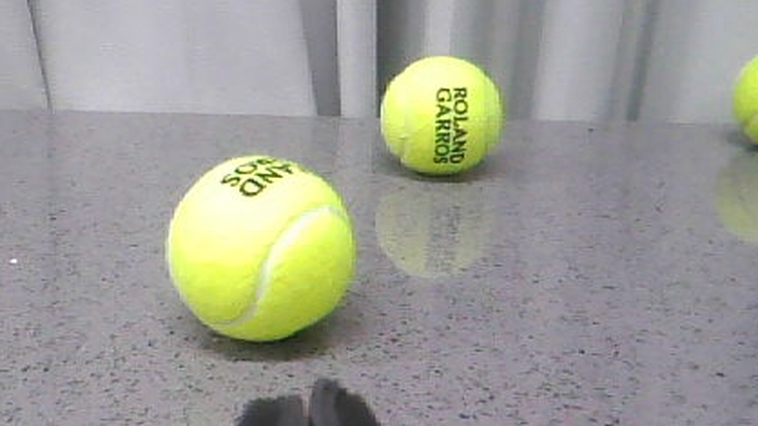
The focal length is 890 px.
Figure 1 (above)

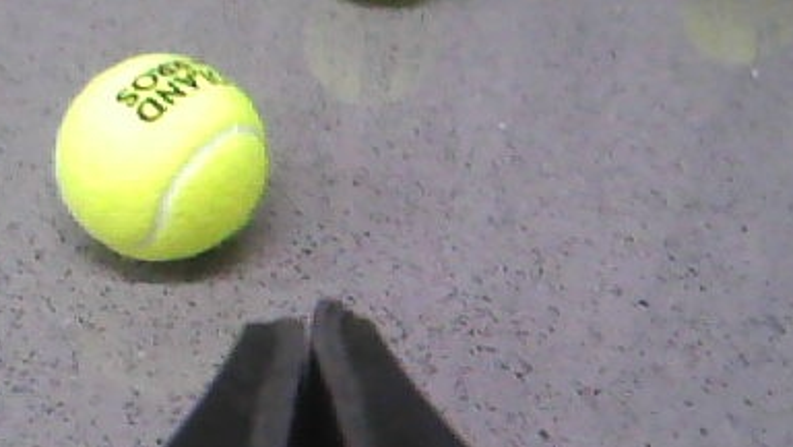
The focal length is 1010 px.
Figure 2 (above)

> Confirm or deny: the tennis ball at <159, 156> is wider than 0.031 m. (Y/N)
Y.
